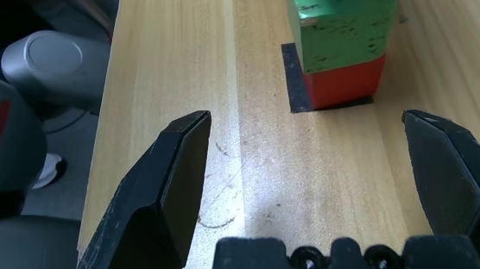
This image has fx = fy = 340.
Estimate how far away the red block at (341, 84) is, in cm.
18.6
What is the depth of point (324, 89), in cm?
18.7
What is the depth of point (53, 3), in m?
1.539
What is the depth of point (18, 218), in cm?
33.6
